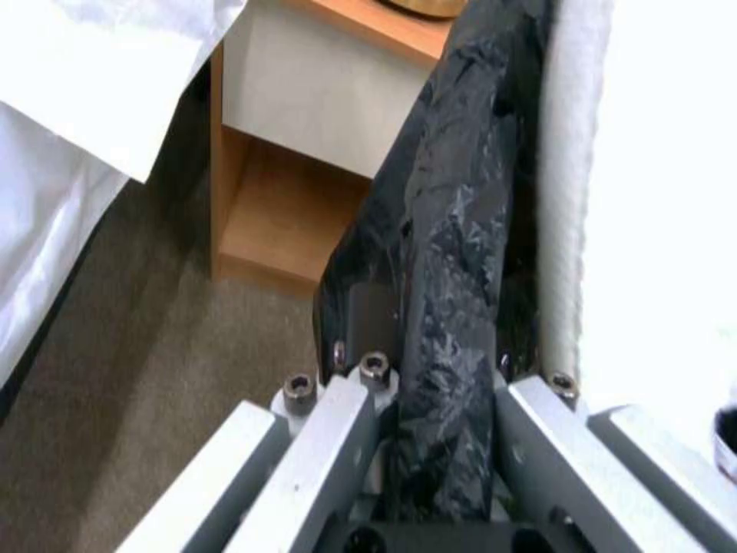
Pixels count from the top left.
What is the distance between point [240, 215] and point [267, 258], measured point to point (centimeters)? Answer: 8.2
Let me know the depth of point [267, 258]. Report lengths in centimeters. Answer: 65.8
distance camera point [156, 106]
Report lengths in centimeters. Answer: 19.9
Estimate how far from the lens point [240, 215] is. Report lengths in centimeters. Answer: 67.5
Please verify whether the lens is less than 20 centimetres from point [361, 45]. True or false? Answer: false
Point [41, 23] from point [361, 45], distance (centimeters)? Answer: 29.0
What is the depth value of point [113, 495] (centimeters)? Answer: 49.6
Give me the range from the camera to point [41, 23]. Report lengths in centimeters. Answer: 15.6
